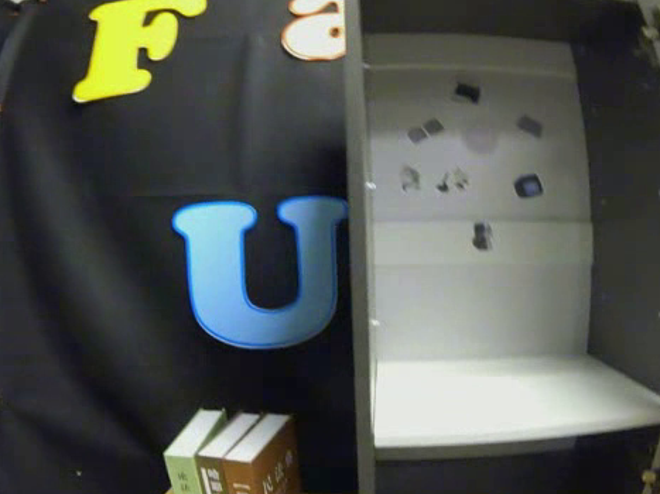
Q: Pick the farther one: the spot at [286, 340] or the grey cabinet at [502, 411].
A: spot at [286, 340]
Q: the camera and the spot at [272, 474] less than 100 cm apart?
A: yes
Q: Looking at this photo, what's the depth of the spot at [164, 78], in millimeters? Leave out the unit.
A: 849
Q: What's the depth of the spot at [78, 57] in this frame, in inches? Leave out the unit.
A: 32.4
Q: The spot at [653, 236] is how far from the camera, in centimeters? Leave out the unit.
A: 47.3
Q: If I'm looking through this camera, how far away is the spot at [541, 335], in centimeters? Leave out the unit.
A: 67.7
